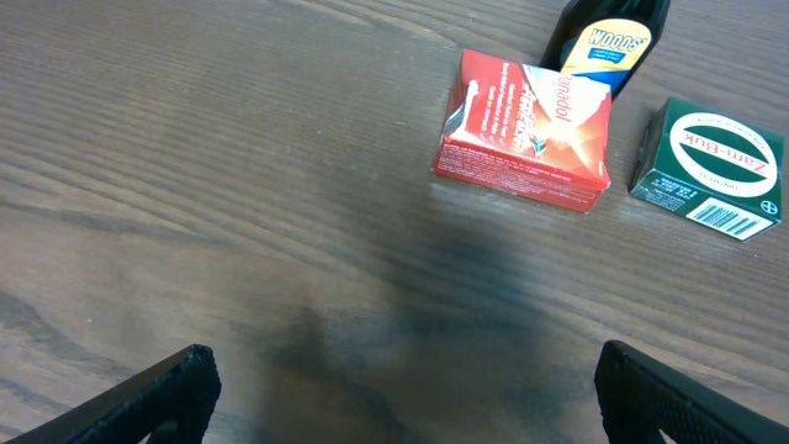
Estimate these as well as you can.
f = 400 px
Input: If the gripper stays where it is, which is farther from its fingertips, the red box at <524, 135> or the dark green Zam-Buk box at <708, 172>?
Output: the dark green Zam-Buk box
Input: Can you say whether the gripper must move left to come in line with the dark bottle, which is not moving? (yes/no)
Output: no
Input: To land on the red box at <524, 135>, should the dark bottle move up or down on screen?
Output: down
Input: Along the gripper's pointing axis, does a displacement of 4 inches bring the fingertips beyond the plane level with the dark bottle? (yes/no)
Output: no
